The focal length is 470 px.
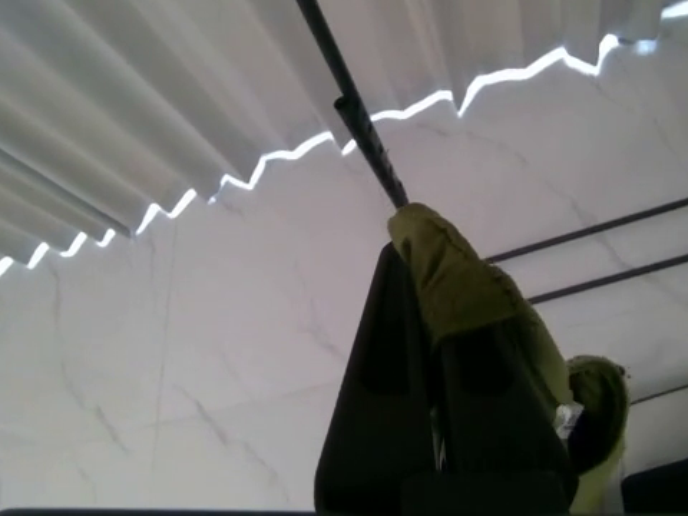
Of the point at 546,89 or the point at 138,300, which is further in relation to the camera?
the point at 138,300

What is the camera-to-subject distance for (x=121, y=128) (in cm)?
145.5

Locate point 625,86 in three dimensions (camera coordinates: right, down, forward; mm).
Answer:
(827, -504, 1309)

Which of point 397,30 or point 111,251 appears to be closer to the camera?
point 397,30

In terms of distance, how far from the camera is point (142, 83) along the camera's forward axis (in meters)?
1.33

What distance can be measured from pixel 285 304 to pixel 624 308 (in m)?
0.91

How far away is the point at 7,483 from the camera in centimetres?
148.1

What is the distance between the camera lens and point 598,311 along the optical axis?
1070 millimetres

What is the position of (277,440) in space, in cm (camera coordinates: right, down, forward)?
(-17.1, 47.8, 122.8)

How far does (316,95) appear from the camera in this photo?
142.8 centimetres

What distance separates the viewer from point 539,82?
1.43m

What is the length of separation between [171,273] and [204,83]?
25.42 inches

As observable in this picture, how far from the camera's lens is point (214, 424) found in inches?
52.04

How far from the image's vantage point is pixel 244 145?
163.3 centimetres

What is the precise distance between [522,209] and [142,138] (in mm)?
1173

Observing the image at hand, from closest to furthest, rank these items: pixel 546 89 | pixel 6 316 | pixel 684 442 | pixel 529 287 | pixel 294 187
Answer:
pixel 684 442 → pixel 529 287 → pixel 546 89 → pixel 294 187 → pixel 6 316

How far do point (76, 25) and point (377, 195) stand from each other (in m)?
0.89

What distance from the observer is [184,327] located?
5.010ft

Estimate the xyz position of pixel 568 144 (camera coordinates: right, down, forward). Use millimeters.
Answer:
(648, -329, 1302)

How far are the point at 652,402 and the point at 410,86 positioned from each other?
113.3cm

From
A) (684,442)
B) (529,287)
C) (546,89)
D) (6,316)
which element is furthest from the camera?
(6,316)

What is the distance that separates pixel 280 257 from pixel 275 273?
55mm

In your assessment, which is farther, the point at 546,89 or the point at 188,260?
the point at 188,260
